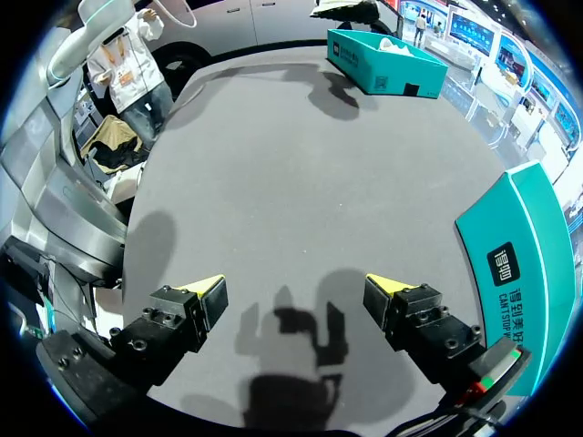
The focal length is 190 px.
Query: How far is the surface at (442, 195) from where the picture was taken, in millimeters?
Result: It's roughly 274 mm from the lens.
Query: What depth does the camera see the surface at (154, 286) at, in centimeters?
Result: Depth: 23.8 cm.
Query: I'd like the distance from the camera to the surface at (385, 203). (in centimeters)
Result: The surface at (385, 203) sits about 27.7 cm away.
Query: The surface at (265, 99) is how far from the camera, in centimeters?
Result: Maybe 45.2 cm.
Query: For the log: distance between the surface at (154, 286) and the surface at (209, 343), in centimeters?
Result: Looks like 13.4 cm.
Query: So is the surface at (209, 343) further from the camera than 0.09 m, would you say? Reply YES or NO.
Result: YES
